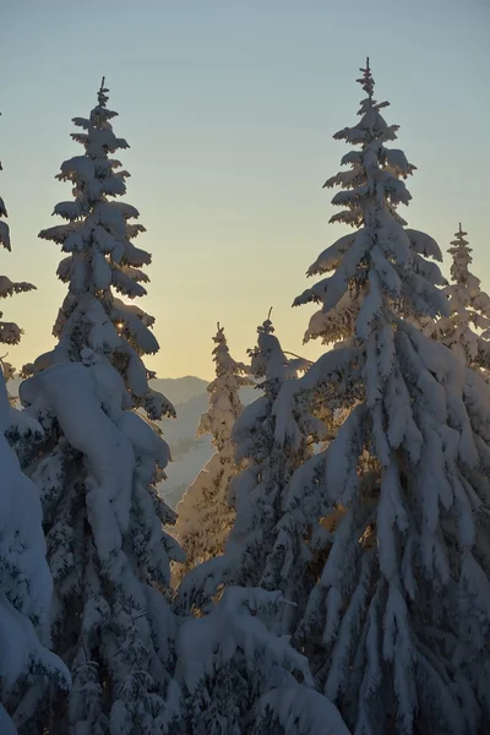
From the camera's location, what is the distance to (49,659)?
23.4ft

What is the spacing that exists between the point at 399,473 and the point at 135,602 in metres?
7.37

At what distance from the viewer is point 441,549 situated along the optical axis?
50.8 ft

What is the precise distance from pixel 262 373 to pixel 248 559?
4699 millimetres

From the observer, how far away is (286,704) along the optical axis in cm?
932

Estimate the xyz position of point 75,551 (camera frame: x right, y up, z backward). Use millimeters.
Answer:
(-2824, -3068, -12469)

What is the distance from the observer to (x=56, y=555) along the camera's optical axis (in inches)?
474

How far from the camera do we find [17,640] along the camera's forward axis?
6.77 m

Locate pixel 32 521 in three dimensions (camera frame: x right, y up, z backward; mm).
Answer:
(-2079, -1504, -7328)

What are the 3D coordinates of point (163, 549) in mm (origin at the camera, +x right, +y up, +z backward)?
(-1413, -3155, -12992)

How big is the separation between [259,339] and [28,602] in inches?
516

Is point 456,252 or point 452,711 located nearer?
point 452,711

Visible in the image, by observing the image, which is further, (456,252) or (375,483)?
(456,252)

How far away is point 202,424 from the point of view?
2855 centimetres

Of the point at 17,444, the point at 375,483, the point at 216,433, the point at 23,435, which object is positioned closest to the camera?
the point at 23,435

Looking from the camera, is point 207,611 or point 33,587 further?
point 207,611

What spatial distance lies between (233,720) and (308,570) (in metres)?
7.92

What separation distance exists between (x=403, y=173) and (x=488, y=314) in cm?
681

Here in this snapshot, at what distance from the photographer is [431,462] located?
15.6 m

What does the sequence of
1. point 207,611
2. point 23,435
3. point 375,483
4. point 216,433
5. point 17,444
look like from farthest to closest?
point 216,433 > point 375,483 > point 207,611 > point 17,444 > point 23,435

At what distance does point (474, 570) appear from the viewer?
50.6 ft

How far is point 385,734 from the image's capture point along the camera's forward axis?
15555mm

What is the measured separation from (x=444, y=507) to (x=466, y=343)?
744 centimetres
